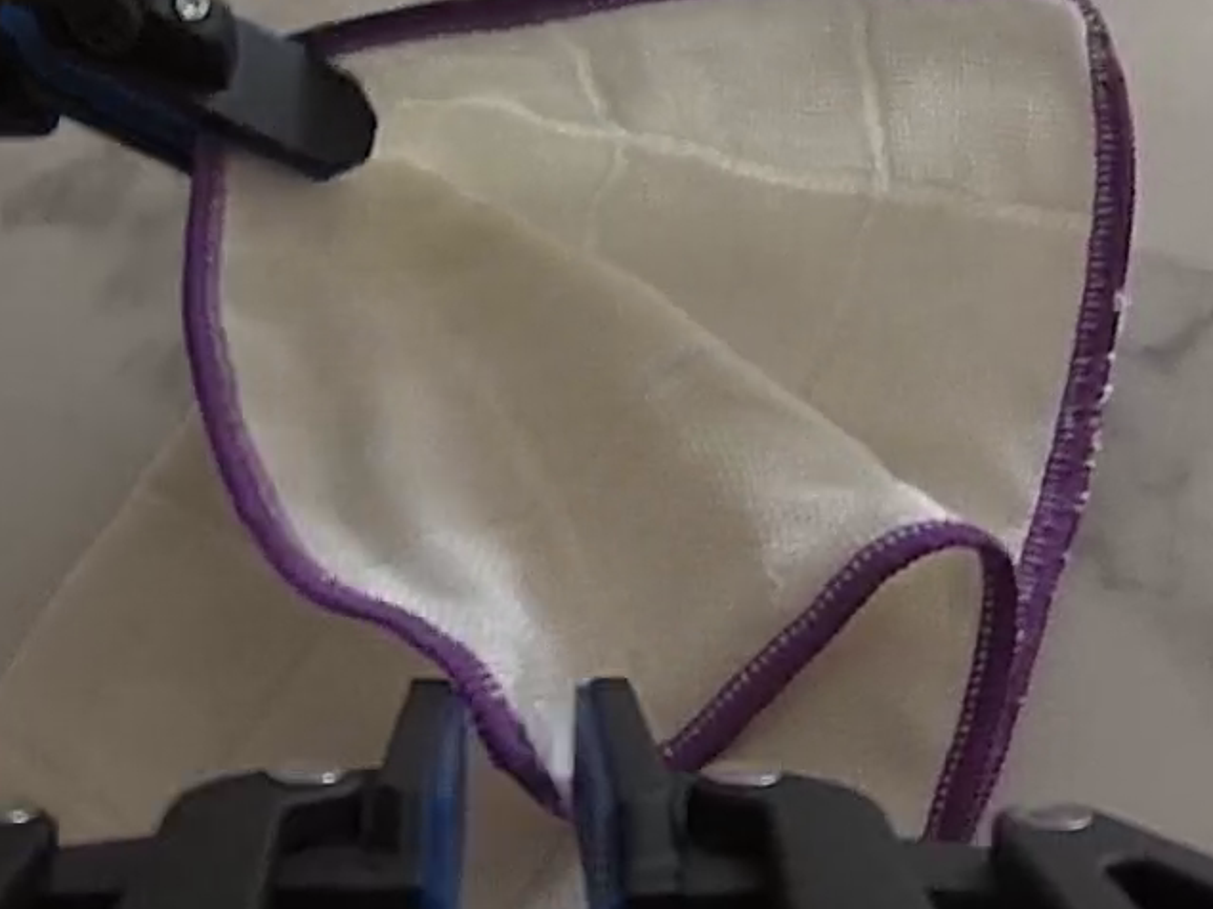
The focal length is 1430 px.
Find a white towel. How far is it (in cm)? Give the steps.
Position in the image: (694, 352)
Opposite edges: (185, 324), (1026, 680)
Span in the image = √((1026 - 185)² + (680 - 324)²) = 913 px
True span ≈ 13.4 cm
Depth = focal length × true span / span in the image = 1430 × 13.4 / 913 = 21.0 cm
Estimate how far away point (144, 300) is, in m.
0.28
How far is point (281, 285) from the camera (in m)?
0.22
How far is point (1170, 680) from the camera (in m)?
0.18
